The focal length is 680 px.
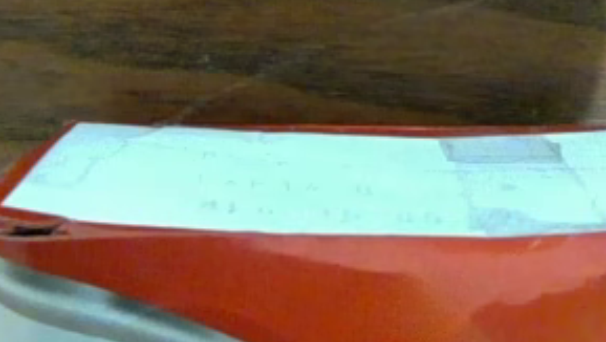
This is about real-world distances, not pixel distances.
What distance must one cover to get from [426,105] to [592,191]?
2.8 centimetres

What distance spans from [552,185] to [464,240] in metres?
0.014

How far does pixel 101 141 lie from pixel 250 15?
23 millimetres

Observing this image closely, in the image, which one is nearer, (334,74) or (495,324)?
(495,324)

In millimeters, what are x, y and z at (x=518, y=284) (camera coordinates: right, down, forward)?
(18, 9, 55)

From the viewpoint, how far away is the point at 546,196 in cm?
6.3

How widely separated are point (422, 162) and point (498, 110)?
0.024 meters

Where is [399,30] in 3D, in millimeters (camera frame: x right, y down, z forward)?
(12, -17, 84)

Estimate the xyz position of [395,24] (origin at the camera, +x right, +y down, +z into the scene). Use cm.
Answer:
(1.1, -1.8, 8.4)

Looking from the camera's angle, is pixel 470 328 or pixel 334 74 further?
pixel 334 74

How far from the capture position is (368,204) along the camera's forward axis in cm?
6.1

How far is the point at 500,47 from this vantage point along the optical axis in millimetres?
85

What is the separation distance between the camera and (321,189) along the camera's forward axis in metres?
0.063

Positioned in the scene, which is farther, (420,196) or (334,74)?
(334,74)

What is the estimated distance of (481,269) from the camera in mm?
55

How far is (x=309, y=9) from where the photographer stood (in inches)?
3.25

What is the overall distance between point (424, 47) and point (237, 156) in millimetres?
30

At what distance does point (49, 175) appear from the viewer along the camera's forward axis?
0.067 m

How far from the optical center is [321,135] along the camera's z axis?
0.248 ft

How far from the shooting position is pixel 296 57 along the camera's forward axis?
84 millimetres
